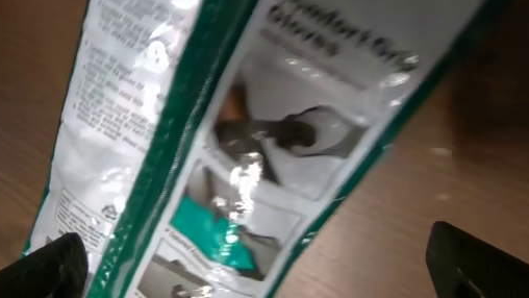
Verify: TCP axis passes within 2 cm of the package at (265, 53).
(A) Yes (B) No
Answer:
B
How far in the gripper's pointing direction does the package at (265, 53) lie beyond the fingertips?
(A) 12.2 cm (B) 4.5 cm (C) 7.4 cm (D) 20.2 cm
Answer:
B
